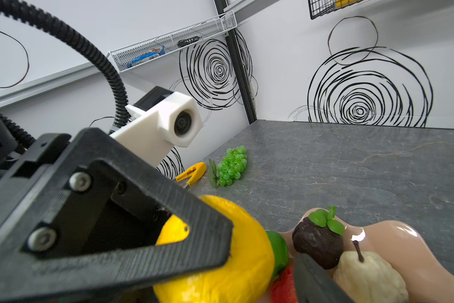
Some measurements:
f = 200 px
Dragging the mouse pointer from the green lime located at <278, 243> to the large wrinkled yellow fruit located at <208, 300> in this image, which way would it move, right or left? Left.
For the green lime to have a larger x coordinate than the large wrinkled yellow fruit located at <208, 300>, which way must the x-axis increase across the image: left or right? Right.
